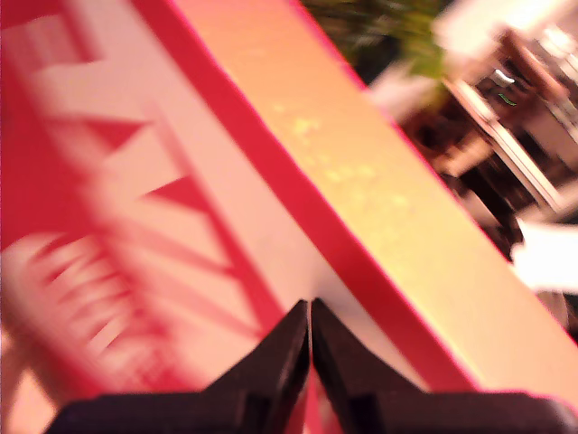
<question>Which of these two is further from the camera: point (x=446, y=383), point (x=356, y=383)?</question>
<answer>Point (x=446, y=383)</answer>
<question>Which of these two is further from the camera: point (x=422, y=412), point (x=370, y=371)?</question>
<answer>Point (x=370, y=371)</answer>
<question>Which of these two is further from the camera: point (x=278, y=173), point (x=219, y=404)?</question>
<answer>Point (x=278, y=173)</answer>
